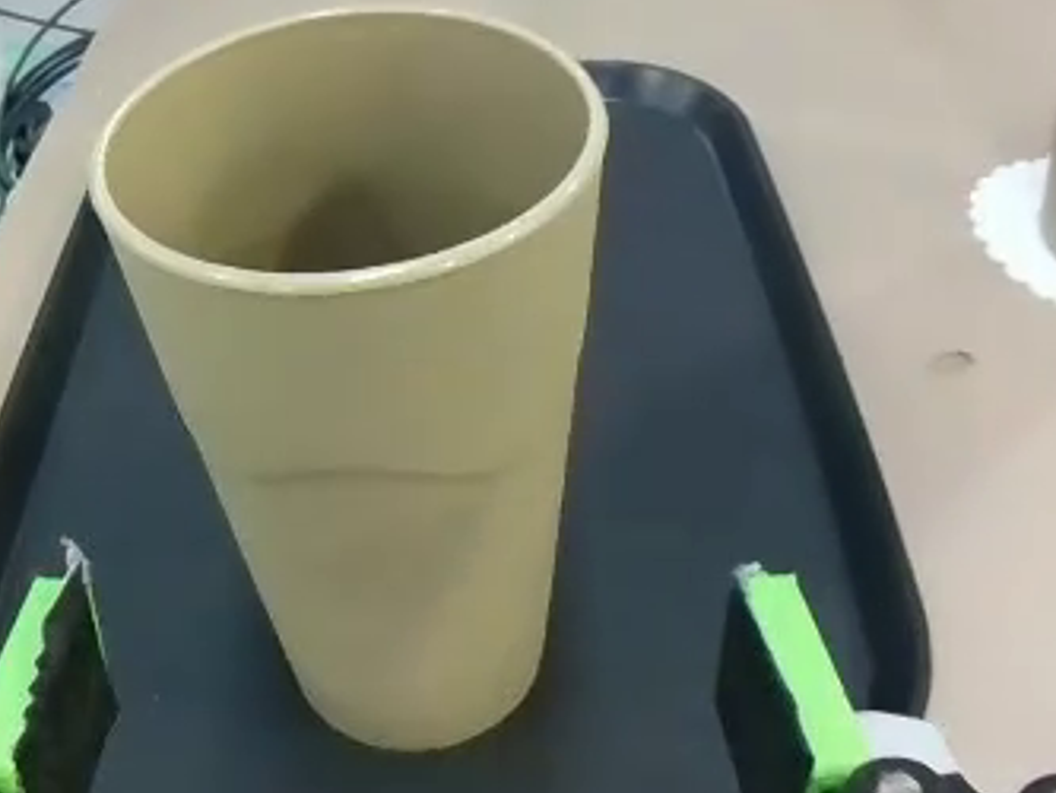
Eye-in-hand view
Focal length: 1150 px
Prompt: Find the true width of the cup seen at x=347, y=204.
A) 0.126 m
B) 0.073 m
Response: B)

Prompt: Report the point-to-point distance between the cup seen at x=347, y=204 and the coaster seen at x=1010, y=191.
A) 0.472 m
B) 0.308 m
C) 0.724 m
D) 0.201 m
Response: B)

Prompt: How far away from the viewer does the cup seen at x=347, y=204 sit?
A) 0.463 m
B) 0.243 m
Response: B)

Prompt: Report the depth value at the tray.
A) 0.181 m
B) 0.329 m
Response: B)

